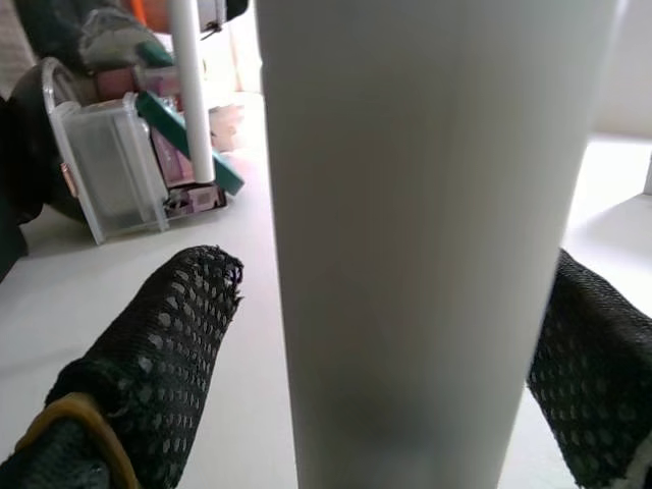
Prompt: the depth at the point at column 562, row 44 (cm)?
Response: 6.2cm.

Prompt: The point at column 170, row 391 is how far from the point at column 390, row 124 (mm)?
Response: 52mm.

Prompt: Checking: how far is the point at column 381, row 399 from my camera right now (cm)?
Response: 6.7cm.

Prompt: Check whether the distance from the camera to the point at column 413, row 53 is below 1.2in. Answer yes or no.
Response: No.

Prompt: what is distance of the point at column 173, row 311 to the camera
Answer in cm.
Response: 6.8cm.

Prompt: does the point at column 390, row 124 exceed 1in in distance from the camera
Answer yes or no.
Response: Yes.

